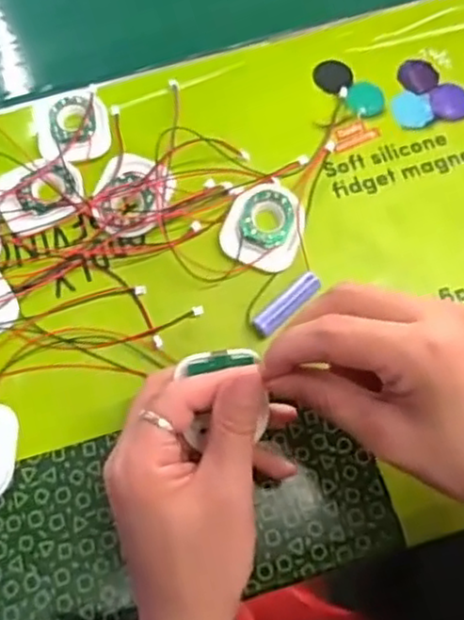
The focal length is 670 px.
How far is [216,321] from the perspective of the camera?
0.417m

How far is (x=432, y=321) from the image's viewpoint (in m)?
0.299

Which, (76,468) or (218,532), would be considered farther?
(76,468)

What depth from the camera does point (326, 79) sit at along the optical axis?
0.478m

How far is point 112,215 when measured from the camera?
43.2 cm

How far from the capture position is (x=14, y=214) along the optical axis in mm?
427

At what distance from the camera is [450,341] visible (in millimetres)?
293

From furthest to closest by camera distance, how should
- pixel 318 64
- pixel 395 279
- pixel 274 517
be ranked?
pixel 318 64, pixel 395 279, pixel 274 517

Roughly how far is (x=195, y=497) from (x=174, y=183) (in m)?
0.206

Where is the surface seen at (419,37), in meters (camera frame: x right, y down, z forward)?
(0.139, -0.204, 0.495)

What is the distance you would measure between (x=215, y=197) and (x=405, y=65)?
0.178 meters

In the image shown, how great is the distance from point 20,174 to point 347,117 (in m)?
0.233

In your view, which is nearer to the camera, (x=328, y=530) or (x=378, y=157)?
(x=328, y=530)

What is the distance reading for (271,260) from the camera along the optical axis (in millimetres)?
431

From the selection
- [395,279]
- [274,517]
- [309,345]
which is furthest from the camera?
[395,279]

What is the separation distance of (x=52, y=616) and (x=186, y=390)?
15.2 centimetres

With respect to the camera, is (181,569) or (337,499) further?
(337,499)

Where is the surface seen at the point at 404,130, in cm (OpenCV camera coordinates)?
(12.1, -12.7, 47.3)

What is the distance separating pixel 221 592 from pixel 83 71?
0.931 metres

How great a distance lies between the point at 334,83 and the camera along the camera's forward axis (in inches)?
18.71

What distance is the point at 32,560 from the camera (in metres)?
0.378

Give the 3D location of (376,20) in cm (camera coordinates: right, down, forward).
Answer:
(11.0, -21.9, 49.8)

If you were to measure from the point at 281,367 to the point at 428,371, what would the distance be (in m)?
0.068
